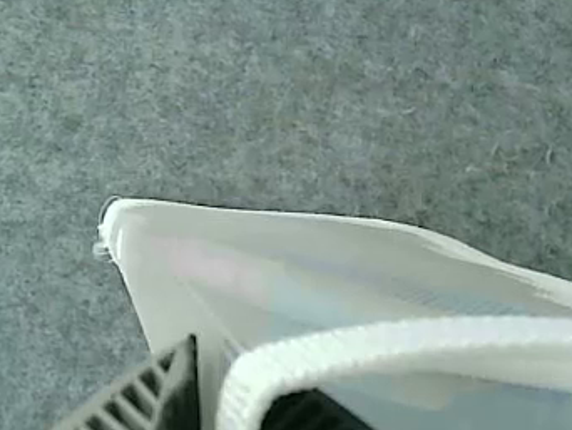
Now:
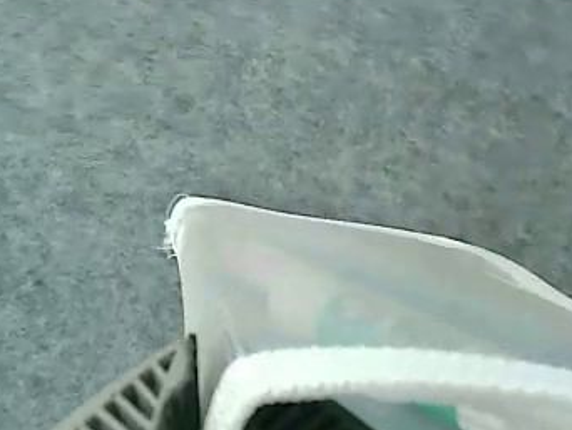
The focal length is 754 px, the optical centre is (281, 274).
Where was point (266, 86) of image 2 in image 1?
[152, 96]
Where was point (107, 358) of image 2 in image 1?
[24, 387]
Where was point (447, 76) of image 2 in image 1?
[331, 62]
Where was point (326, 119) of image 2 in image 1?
[216, 121]
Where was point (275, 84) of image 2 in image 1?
[160, 93]
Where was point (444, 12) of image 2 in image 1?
[320, 1]
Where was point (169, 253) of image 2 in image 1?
[75, 273]
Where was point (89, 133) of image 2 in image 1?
out of view
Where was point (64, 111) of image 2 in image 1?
out of view
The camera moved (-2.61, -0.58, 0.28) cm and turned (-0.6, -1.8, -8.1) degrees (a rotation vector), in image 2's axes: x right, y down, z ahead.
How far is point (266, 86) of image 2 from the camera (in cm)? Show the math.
Match in image 1: (152, 96)
Lens distortion: small
Without the rotation = (152, 96) rotated by (0.6, 1.8, 8.1) degrees = (203, 74)
Disparity in x = 203 - 266 = -63 px
Pixels from centre = 203 - 281 = -78 px
Depth = (focal length · move right - pixels from centre · move ahead) / disparity = (754 · (-2.61) - (-78) · 0.28) / (-63) = (-1967.94 - (-21.84)) / (-63) = -1946.1 / (-63) = 30.9 cm
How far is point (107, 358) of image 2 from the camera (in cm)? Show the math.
Match in image 1: (24, 387)
Lens distortion: small
Without the rotation = (24, 387) rotated by (0.6, 1.8, 8.1) degrees = (38, 343)
Disparity in x = 38 - 107 = -69 px
Pixels from centre = 38 - 281 = -243 px
Depth = (focal length · move right - pixels from centre · move ahead) / disparity = (754 · (-2.61) - (-243) · 0.28) / (-69) = (-1967.94 - (-68.04)) / (-69) = -1899.9 / (-69) = 27.5 cm
